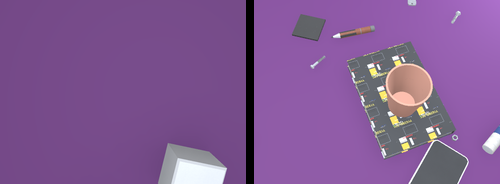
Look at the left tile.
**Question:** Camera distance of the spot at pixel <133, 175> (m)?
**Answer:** 0.159

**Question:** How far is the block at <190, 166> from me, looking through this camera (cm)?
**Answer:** 13.0

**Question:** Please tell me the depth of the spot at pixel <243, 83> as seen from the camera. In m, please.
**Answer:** 0.154

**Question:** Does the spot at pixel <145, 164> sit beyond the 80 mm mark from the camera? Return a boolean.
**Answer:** True

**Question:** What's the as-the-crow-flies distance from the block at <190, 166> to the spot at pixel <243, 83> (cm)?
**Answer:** 6.7

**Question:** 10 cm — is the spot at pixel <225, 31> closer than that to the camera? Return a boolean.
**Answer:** False

